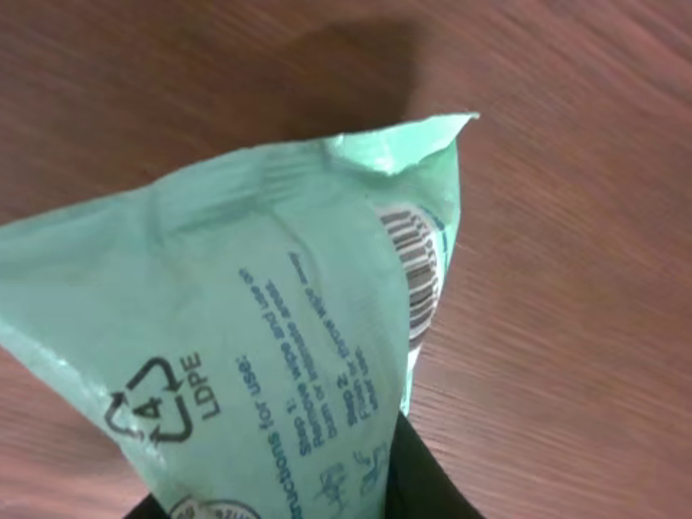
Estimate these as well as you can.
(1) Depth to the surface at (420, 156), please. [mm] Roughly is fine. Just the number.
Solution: 100
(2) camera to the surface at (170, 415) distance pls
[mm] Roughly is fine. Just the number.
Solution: 58
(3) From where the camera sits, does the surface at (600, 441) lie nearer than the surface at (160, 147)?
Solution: No
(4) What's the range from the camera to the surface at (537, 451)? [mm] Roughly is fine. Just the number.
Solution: 145
